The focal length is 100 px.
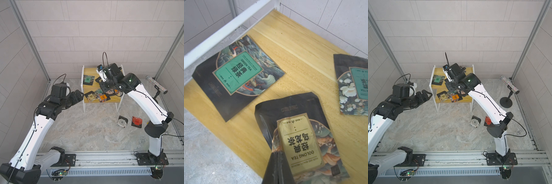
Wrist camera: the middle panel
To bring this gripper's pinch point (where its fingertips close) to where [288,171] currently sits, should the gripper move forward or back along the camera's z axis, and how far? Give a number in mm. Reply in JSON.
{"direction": "back", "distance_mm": 26}

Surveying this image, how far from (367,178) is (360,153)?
0.021 metres

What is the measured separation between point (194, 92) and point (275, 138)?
0.106 m

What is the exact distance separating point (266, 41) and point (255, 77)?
63mm

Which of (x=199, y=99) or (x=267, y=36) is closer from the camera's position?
(x=199, y=99)

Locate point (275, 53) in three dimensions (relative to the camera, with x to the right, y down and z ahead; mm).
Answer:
(-1, -52, 152)

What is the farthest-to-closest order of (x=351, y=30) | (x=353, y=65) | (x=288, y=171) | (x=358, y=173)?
(x=351, y=30), (x=353, y=65), (x=358, y=173), (x=288, y=171)

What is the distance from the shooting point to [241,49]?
143 mm

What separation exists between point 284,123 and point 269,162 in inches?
1.72

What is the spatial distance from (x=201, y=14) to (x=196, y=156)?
58.0 cm

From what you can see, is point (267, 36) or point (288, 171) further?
point (267, 36)

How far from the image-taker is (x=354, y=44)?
0.368 meters

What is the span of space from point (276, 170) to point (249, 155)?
0.043m

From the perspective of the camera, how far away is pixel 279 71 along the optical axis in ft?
0.452

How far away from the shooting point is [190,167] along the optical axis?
0.362 meters

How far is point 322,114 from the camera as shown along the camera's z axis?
0.123 metres

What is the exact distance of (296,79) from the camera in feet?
0.452

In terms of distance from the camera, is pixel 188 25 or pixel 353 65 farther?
pixel 188 25

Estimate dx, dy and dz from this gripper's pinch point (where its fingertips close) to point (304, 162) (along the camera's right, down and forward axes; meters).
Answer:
(0.027, 0.012, 0.010)

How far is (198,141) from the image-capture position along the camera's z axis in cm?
39.6

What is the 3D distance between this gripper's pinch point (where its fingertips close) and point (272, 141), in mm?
17

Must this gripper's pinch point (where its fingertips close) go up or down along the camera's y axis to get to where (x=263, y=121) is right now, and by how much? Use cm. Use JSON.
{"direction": "up", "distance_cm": 2.5}

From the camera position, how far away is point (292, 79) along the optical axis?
0.450 ft

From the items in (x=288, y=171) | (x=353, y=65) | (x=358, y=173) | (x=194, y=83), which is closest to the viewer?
(x=288, y=171)

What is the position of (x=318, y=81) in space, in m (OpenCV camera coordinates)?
(0.057, -0.012, 0.139)

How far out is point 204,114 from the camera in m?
0.113

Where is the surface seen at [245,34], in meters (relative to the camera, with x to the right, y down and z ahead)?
(-0.046, -0.081, 0.161)
